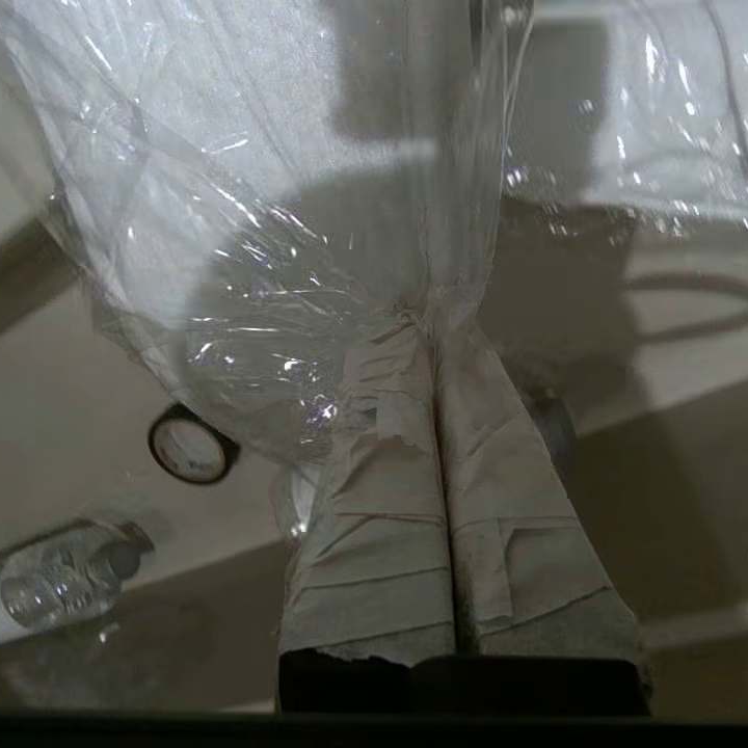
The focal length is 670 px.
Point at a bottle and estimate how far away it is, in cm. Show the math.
Pixel: (51, 585)
Endpoints: (35, 541), (63, 624)
Span in the image = √((63 - 35)² + (624 - 541)²) = 88 px
True span ≈ 7.5 cm
Distance = focal length × true span / span in the image = 670 × 7.5 / 88 = 57.1 cm
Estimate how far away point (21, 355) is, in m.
0.484
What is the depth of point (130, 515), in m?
0.543
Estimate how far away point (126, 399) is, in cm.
48.2
